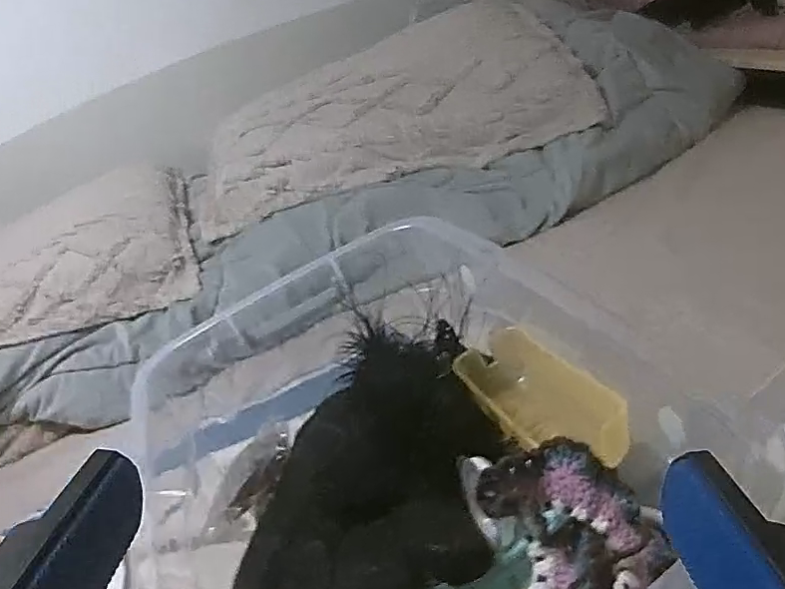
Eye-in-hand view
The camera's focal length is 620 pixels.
How wide does the yellow tray measure? Report lengths in inches.
2.0 in
From the camera, how far is the yellow tray? Report lengths in inches.
13.2 in
